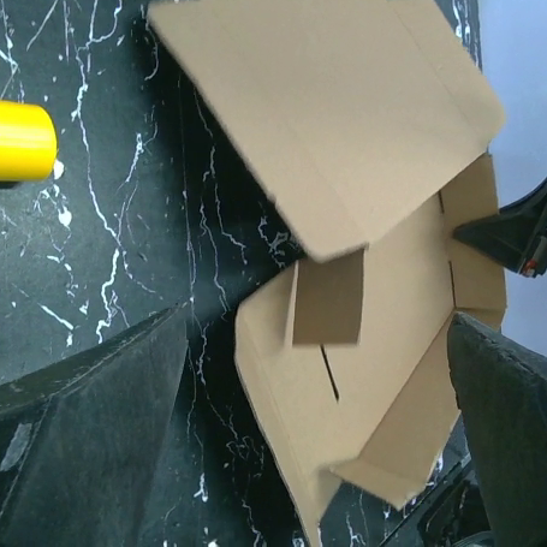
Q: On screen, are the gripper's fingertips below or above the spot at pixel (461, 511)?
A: Above
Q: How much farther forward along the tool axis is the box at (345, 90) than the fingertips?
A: 209 mm
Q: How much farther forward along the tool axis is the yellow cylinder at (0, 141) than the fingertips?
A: 59 mm
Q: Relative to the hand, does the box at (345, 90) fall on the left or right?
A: Right
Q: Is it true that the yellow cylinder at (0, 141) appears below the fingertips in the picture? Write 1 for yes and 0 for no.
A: 0
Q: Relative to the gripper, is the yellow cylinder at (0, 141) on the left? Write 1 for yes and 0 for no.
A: 1
